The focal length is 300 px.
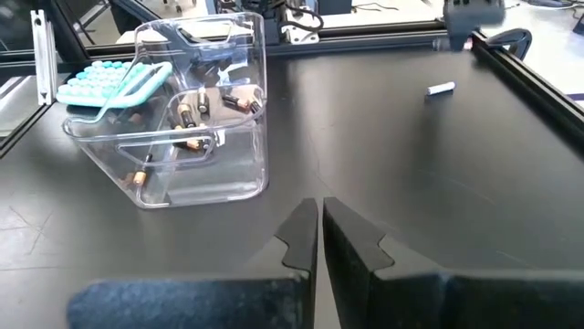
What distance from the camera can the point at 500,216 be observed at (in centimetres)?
28.2

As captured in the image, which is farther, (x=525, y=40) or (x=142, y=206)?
(x=525, y=40)

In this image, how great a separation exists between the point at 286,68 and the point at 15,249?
0.429 metres

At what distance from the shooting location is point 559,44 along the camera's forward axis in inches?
89.01

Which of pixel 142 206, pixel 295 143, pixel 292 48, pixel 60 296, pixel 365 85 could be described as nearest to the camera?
pixel 60 296

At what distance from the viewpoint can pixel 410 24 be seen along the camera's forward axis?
0.585m

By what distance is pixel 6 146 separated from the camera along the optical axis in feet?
1.320

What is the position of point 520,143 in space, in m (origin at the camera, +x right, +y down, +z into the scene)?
(0.275, -0.023, 0.350)

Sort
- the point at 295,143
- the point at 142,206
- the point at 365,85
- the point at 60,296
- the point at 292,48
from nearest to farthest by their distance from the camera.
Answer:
the point at 60,296
the point at 142,206
the point at 295,143
the point at 365,85
the point at 292,48

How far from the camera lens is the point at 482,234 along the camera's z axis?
0.884 feet

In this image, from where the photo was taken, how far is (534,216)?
0.917 feet

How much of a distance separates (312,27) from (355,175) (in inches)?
14.05

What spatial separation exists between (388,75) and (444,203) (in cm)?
25.9

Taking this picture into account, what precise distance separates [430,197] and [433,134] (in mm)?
105

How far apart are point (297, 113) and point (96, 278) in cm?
29.8

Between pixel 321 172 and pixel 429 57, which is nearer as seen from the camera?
pixel 321 172

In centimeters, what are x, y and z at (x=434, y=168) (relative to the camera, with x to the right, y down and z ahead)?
(16.2, 0.7, 33.0)

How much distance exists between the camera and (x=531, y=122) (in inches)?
14.79

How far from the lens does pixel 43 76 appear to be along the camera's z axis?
47.8 cm

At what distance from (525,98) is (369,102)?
0.219 metres

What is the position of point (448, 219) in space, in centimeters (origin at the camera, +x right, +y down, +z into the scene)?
(15.2, 5.5, 28.3)

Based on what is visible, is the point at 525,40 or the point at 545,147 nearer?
the point at 545,147

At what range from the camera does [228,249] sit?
275 millimetres
